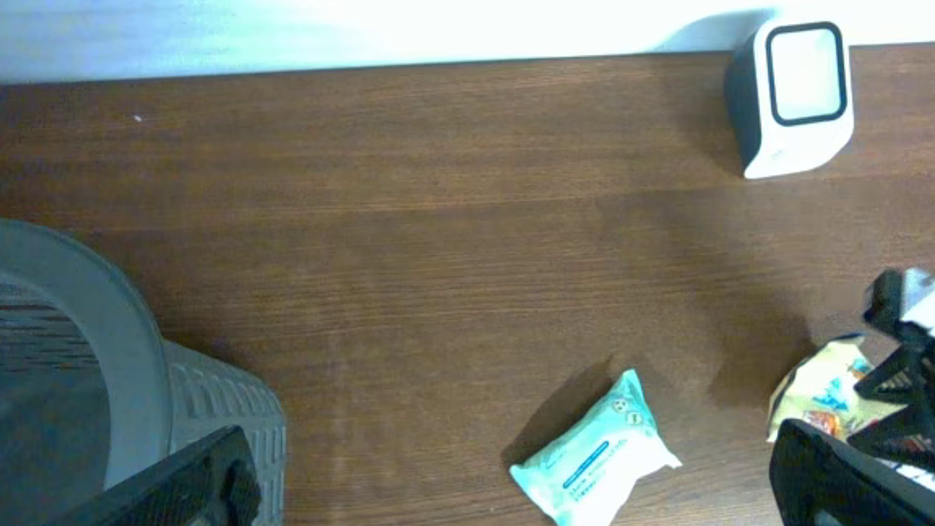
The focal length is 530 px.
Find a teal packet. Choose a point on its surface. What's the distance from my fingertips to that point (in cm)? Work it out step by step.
Where the fingertips would meet: pixel (512, 453), depth: about 9.5 cm
Teal packet: pixel (577, 478), depth: about 41.6 cm
Forward = object depth - fingertip depth = 41.6 - 9.5 = 32.1 cm
Right of the fingertips: about 4.8 cm
Down from the fingertips: about 13.4 cm
Straight-line distance = sqrt(forward^2 + right^2 + down^2) = sqrt(32.1^2 + 4.8^2 + 13.4^2) = 35.1 cm
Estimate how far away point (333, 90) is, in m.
0.50
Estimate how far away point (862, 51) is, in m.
0.56
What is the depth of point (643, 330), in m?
0.47
